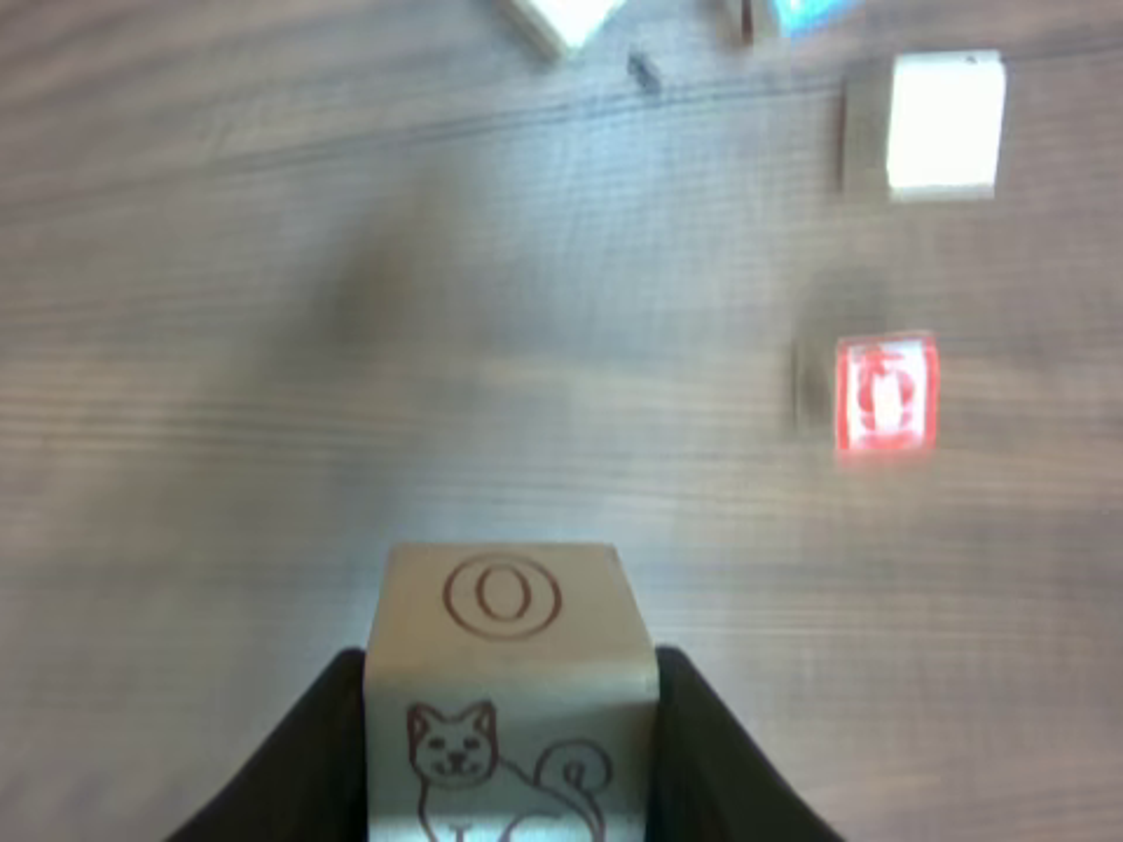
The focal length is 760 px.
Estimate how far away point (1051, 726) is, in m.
0.29
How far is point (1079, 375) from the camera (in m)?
0.25
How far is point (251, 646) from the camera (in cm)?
27.1
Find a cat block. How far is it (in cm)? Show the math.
Location: (508, 651)
Opposite edges: (366, 693), (656, 693)
Apparent size = 656 - 366 = 290 px
True size ≈ 3.0 cm
Distance = focal length × true size / apparent size = 760 × 3.0 / 290 = 7.9 cm
